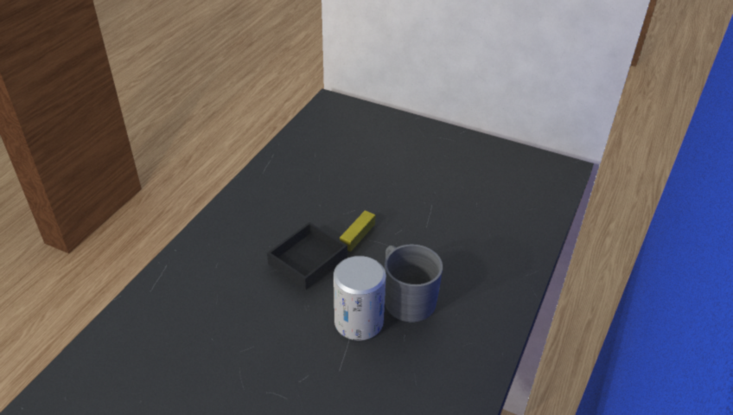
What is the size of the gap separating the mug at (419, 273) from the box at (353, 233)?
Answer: 8 centimeters.
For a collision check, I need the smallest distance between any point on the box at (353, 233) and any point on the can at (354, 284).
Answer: 11 centimeters.
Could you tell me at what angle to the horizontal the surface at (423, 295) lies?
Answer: 89°.
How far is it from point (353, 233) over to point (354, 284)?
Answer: 21 centimeters.
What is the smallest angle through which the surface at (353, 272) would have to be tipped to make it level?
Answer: 0°.
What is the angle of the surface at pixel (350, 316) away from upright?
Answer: 0°.
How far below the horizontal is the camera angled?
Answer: 42°.
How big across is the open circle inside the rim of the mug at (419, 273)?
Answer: 8 centimeters.
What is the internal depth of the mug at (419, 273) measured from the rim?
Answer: 8 centimeters.
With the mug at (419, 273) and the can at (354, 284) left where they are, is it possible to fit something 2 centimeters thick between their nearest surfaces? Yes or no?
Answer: No.
